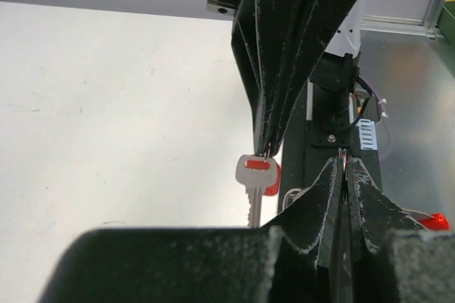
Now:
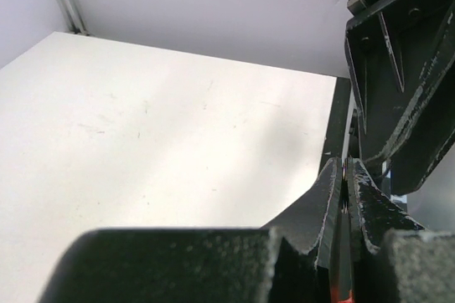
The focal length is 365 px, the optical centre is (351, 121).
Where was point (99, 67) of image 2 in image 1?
[18, 37]
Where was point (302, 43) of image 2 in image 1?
out of view
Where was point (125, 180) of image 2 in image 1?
[73, 160]
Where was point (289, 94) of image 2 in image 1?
hidden
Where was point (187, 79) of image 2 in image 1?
[127, 42]
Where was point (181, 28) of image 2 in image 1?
out of view
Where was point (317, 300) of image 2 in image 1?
on the gripper
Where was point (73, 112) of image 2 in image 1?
out of view
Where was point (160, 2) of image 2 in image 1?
out of view
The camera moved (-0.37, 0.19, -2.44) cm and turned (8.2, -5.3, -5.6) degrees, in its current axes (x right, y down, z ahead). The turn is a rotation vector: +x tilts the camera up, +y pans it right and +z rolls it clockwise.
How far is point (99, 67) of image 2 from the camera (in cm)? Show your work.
In image 1: (18, 37)
Lens distortion: too large to triangulate
Estimated depth ≈ 80.4 cm
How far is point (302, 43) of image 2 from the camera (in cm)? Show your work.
In image 1: out of view, so can't triangulate
Estimated depth ≈ 91.0 cm
